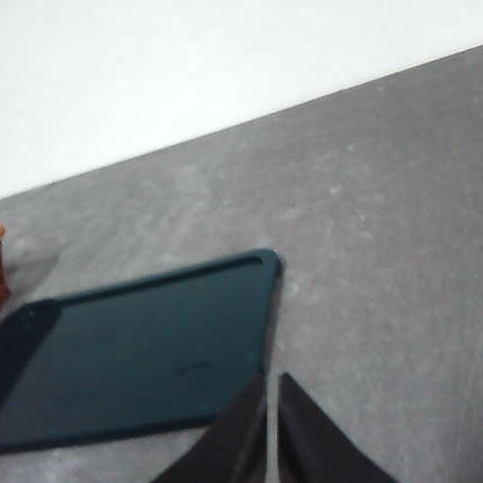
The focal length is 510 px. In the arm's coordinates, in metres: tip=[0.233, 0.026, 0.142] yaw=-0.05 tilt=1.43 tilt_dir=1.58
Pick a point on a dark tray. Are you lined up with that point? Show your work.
Dark tray: at (125, 357)
Where the gripper would land if it went straight down: below the picture
Error right in the picture ≈ -0.154 m
Error up in the picture ≈ 0.194 m
Picture right, in the arm's axes = (cos(yaw), sin(yaw)) = (cos(-0.05), sin(-0.05)) = (0.999, -0.050)
Picture up, in the arm's axes = (-sin(yaw), cos(yaw)) = (0.050, 0.999)
Move = error right × picture right + error up × picture up = -0.154 × (0.999, -0.050) + 0.194 × (0.050, 0.999) = (-0.144, 0.202) m
Target = tip + move = (0.233, 0.026) + (-0.144, 0.202) = (0.089, 0.228) m
Length of the move = √((-0.144)² + 0.202²) = 0.248 m
Lined up (within 0.02 m)? 0.248 ≥ 0.02, so no
